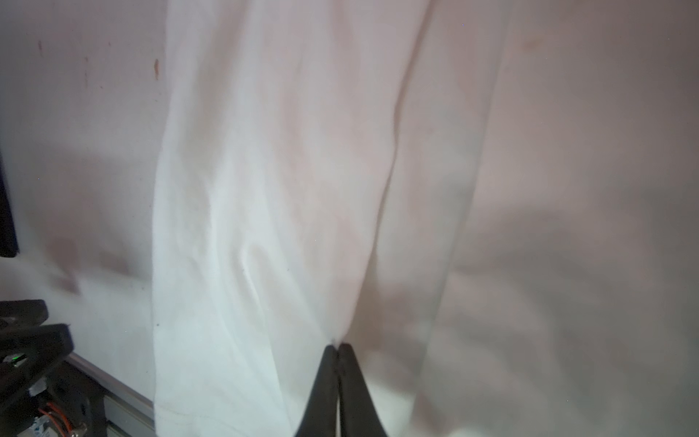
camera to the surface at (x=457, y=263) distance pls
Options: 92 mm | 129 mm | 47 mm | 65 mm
92 mm
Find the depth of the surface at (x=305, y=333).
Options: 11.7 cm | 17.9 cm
11.7 cm
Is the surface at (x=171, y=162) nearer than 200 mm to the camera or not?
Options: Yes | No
Yes
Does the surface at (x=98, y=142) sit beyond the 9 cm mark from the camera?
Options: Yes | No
Yes
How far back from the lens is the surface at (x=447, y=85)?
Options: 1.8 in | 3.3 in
3.3 in
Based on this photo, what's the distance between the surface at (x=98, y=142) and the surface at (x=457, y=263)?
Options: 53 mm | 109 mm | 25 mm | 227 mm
227 mm
